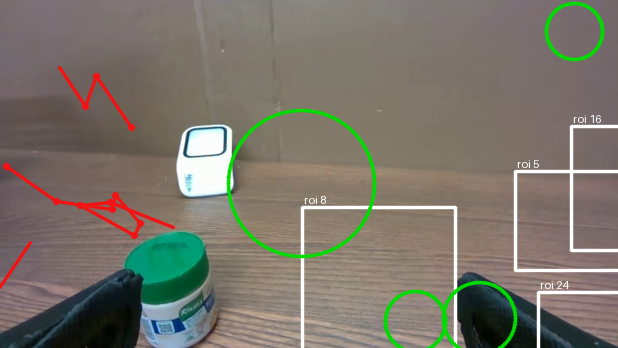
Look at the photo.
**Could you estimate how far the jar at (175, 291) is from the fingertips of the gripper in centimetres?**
Looks like 19.0 centimetres.

